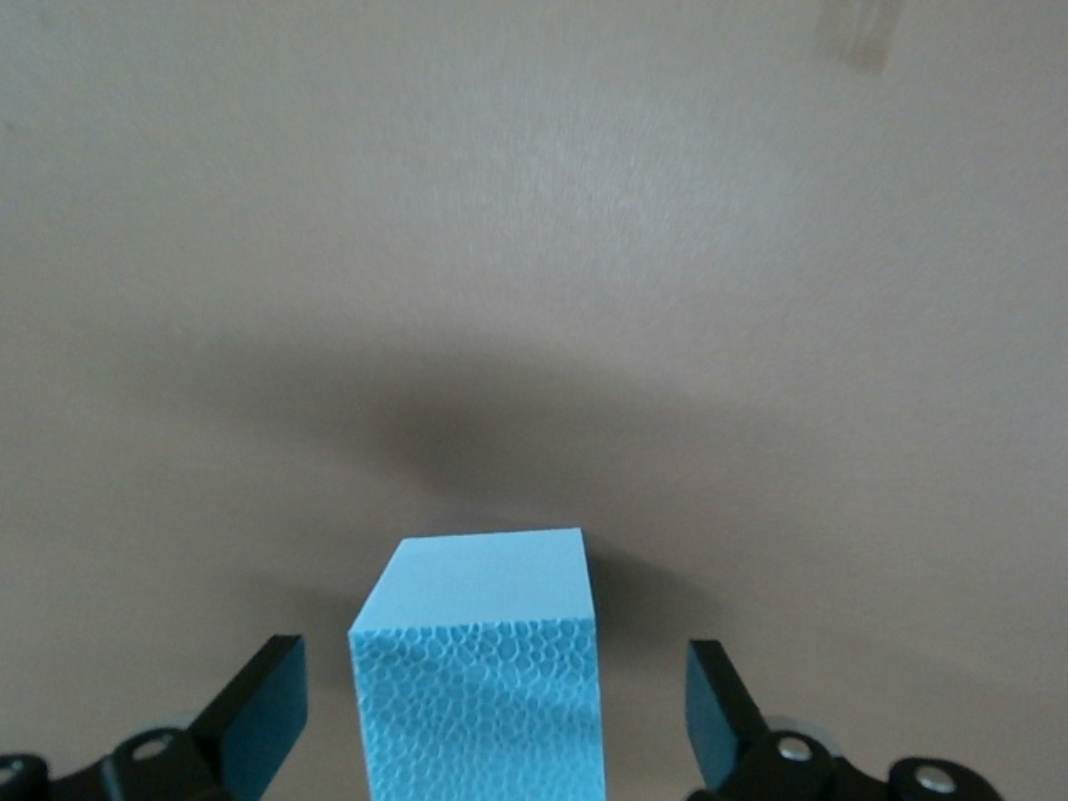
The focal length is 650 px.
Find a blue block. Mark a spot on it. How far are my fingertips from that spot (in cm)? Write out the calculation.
Where the fingertips would meet: at (498, 652), depth ~ 16.4 cm
Blue block: at (473, 638), depth ~ 14.2 cm
Forward = object depth - fingertip depth = 14.2 - 16.4 = -2.2 cm
Right of the fingertips ~ -0.4 cm
Down from the fingertips ~ -1.1 cm
Total distance = sqrt(forward**2 + right**2 + down**2) = sqrt((-2.2)**2 + (-0.4)**2 + (-1.1)**2) = 2.5 cm
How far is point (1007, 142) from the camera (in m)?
0.184
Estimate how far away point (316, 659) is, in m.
0.216
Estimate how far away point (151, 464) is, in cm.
20.2
